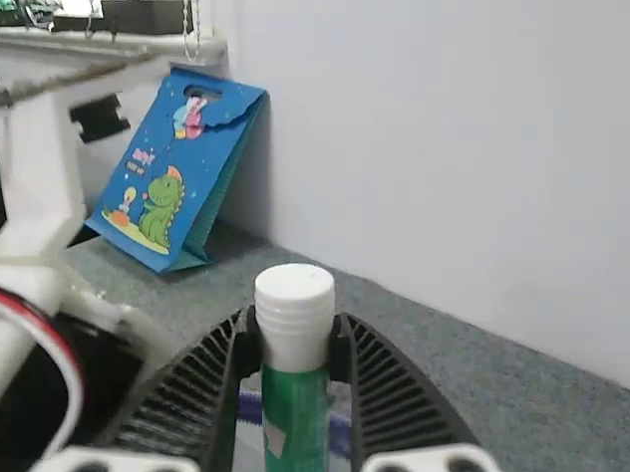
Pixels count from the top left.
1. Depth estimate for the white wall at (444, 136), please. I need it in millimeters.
Approx. 451 mm
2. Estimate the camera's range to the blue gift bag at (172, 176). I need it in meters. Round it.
Approx. 0.59 m
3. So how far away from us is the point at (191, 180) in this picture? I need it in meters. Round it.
Approx. 0.58 m
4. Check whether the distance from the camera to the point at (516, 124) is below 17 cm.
No
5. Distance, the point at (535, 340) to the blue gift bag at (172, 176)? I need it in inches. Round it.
Approx. 19 in
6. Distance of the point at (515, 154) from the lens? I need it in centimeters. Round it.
Approx. 41 cm
